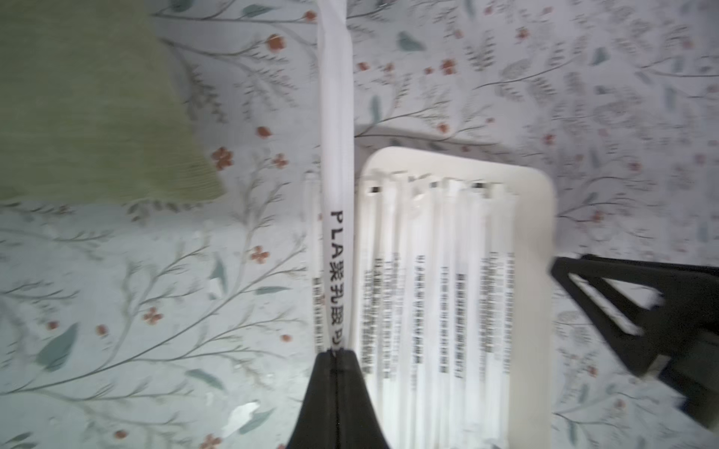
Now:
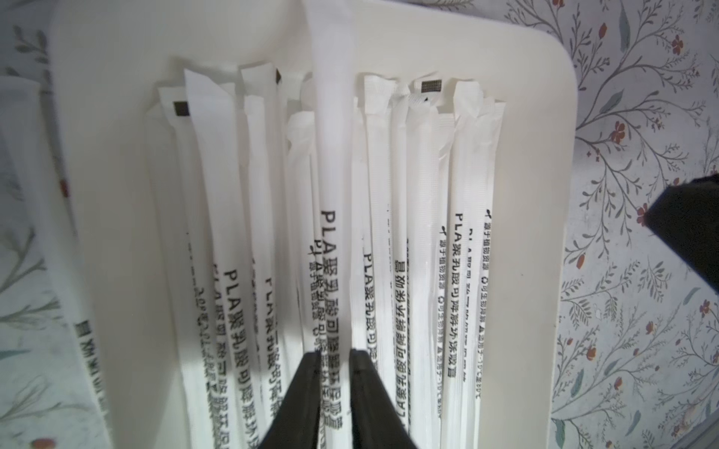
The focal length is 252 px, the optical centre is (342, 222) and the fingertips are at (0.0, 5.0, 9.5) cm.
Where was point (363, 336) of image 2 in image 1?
[437, 312]
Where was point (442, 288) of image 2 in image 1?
[483, 294]
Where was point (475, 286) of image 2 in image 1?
[503, 297]
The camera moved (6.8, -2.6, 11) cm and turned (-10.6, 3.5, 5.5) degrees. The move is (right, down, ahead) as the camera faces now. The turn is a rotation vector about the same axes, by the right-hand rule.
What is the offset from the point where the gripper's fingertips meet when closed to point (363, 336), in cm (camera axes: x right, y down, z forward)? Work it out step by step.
Match in image 1: (437, 312)
Lens distortion: small
Without the rotation = (437, 312) rotated by (10.6, -3.5, -5.5) degrees = (422, 253)
Disparity in y = 253 - 336 = -83 px
Pixels from centre = 253 - 222 = 31 px
Depth = (focal length * move down - pixels from centre * move ahead) / disparity = (252 * (-2.6) - 31 * 11) / (-83) = (-655.2 - 341) / (-83) = -996.2 / (-83) = 12.0 cm
Right of the camera: about 1.0 cm
Down from the camera: about 5.1 cm
Offset = (right, down, depth) - fingertips = (1.0, 5.1, 12.0) - (0.0, 5.0, 9.5) = (1.0, 0.1, 2.5) cm
Between the fingers? no
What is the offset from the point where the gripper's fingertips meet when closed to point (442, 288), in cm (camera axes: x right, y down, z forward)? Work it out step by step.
Match in image 1: (483, 294)
Lens distortion: small
Without the rotation = (483, 294) rotated by (10.6, -3.5, -5.5) degrees = (463, 232)
Disparity in y = 232 - 288 = -56 px
Pixels from centre = 232 - 222 = 10 px
Depth = (focal length * move down - pixels from centre * move ahead) / disparity = (252 * (-2.6) - 10 * 11) / (-56) = (-655.2 - 110) / (-56) = -765.2 / (-56) = 13.7 cm
Right of the camera: about 5.5 cm
Down from the camera: about 3.4 cm
Offset = (right, down, depth) - fingertips = (5.5, 3.4, 13.7) - (0.0, 5.0, 9.5) = (5.5, -1.6, 4.2) cm
Between the fingers? no
